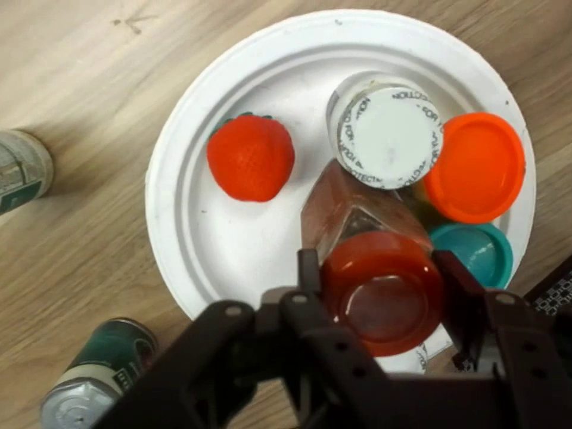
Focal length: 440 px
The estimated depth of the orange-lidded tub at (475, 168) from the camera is 0.197 metres.
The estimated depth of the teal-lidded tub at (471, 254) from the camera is 0.219 metres.
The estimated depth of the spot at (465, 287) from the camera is 0.135 metres.
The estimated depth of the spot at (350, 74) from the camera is 0.234 metres.
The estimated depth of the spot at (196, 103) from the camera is 0.228 metres.
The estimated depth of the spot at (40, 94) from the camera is 0.247 metres.
